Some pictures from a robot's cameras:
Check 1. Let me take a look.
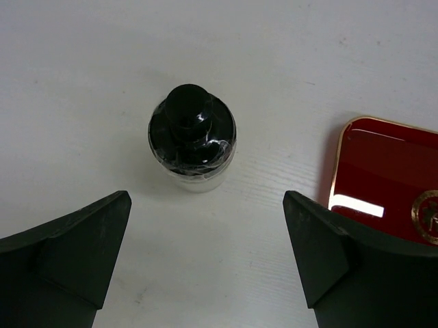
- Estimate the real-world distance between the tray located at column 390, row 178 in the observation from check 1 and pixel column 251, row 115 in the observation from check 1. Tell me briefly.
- Around 6.3 inches, point to point.
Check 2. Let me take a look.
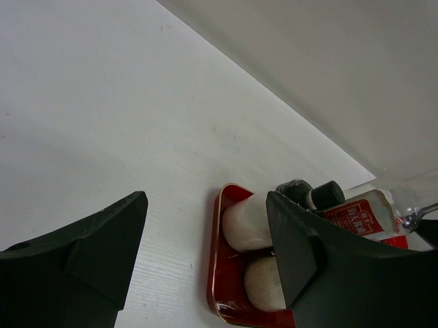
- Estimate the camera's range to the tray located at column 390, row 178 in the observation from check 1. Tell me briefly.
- It's 10.9 inches away.
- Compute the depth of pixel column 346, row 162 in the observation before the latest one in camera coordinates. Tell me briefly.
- About 10.9 inches from the camera.
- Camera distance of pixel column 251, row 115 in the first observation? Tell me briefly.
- That's 11.3 inches.
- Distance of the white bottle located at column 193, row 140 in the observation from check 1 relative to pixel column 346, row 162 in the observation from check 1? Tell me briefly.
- Looks like 7.6 inches.
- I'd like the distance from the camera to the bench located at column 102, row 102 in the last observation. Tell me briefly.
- It's about 12.1 inches away.
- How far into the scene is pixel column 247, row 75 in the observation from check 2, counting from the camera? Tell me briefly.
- 22.0 inches.
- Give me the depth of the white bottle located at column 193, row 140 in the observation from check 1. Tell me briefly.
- 6.2 inches.
